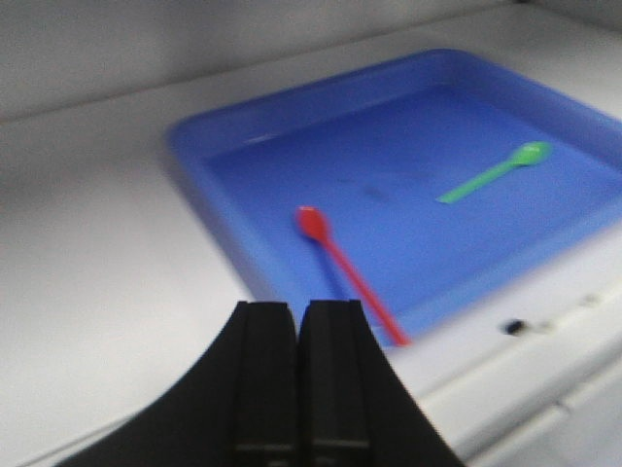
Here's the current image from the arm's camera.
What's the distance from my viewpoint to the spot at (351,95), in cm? 45.7 centimetres
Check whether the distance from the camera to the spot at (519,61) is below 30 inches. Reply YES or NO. YES
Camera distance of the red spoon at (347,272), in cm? 27.9 centimetres
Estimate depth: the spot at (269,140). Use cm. 42.0 centimetres
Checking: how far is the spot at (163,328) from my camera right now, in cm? 27.5 centimetres
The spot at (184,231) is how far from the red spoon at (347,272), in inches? 5.0 inches
